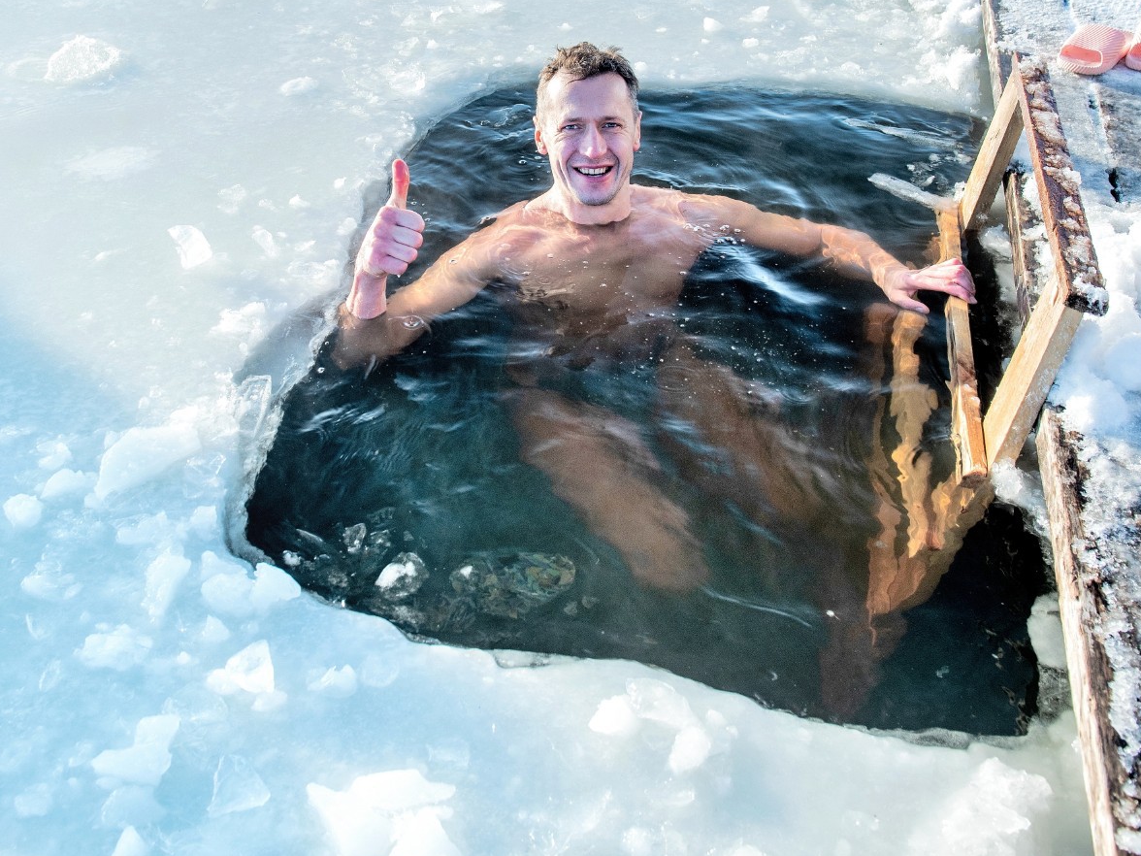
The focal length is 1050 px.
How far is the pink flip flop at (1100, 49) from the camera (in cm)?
380.7
